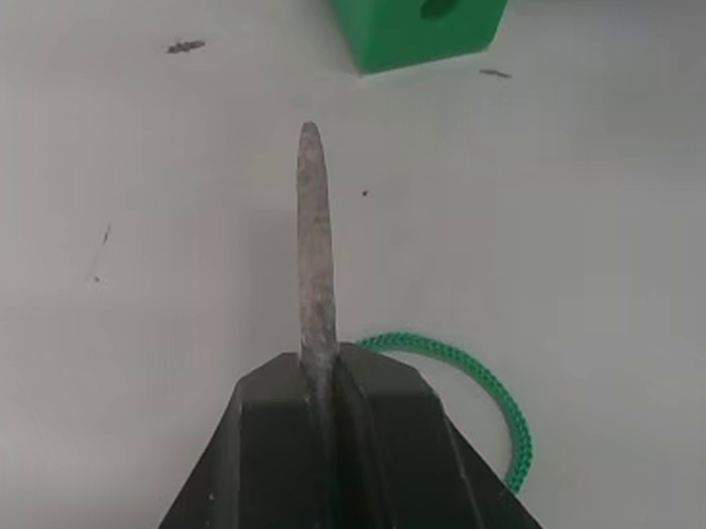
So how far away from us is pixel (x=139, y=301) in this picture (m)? 0.133
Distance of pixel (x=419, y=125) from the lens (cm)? 16.2
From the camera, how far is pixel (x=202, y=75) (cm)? 16.0
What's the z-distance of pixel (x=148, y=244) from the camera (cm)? 13.9
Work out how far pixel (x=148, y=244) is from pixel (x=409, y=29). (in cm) 6.8
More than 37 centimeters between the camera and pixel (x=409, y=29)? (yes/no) no
